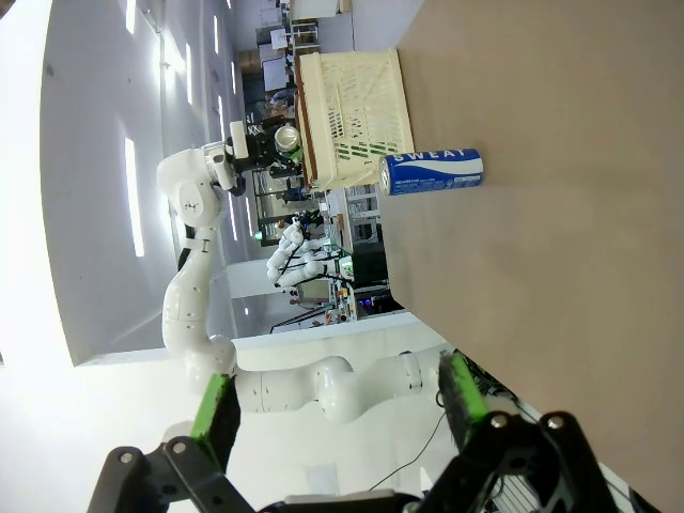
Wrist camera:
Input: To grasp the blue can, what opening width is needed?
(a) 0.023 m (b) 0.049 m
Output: (b) 0.049 m
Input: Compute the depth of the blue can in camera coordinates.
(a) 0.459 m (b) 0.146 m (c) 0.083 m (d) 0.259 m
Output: (a) 0.459 m
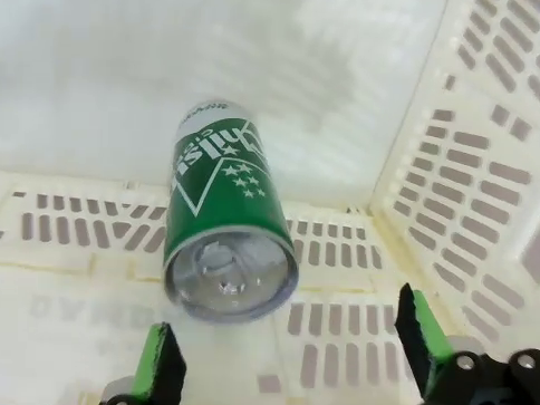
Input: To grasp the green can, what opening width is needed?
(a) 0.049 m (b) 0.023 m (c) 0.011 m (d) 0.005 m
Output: (a) 0.049 m
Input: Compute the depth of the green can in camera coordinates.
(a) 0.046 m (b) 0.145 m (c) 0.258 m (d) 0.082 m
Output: (b) 0.145 m
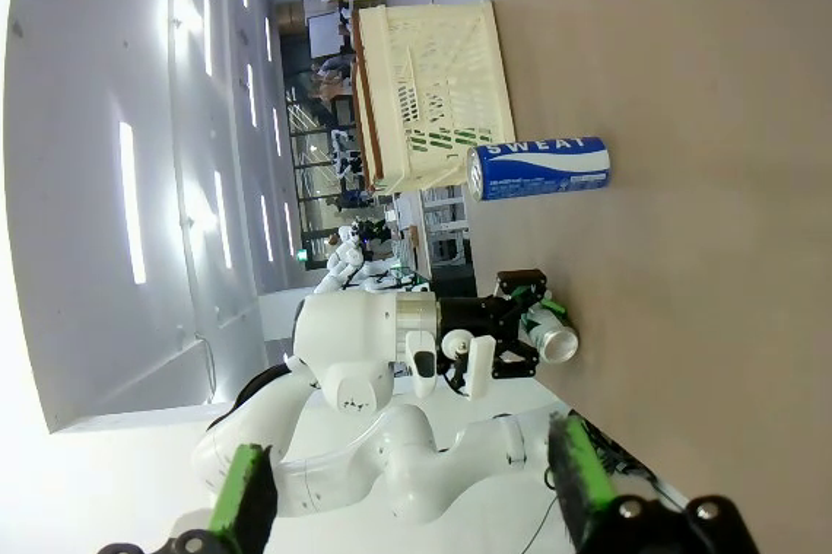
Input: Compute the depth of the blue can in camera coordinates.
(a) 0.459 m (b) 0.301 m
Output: (a) 0.459 m
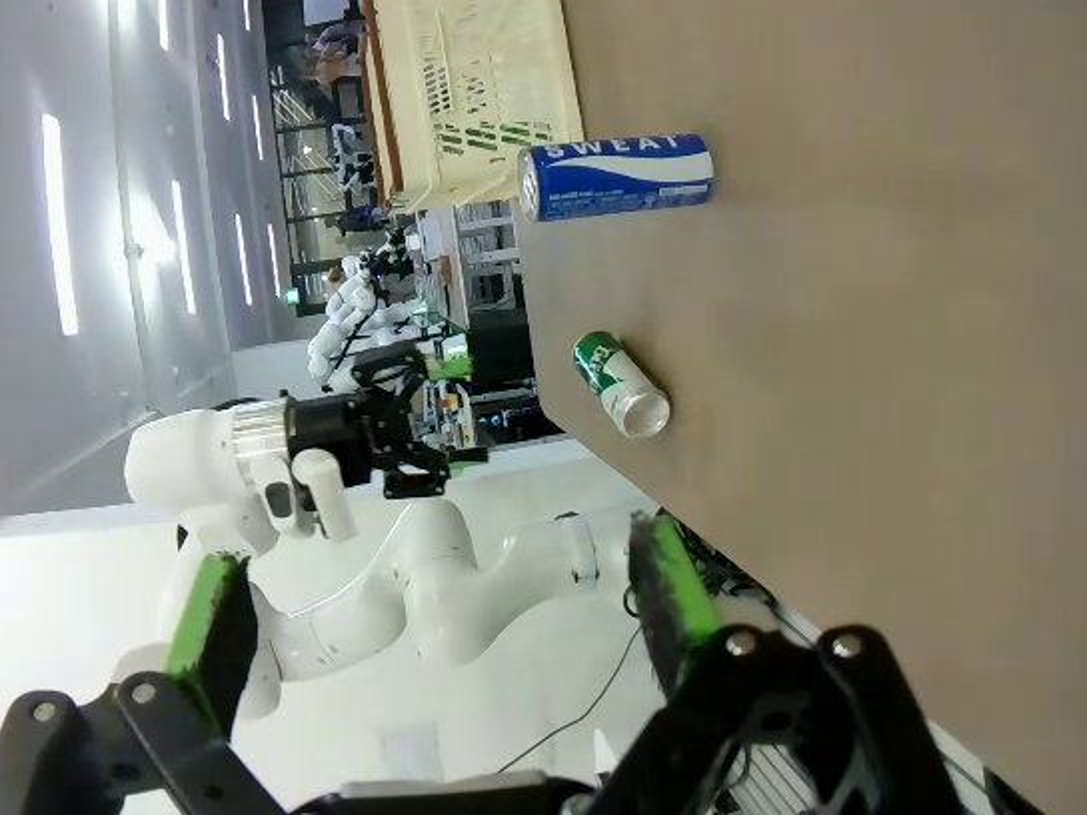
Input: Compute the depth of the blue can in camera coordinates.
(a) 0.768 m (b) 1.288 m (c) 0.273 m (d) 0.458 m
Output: (d) 0.458 m
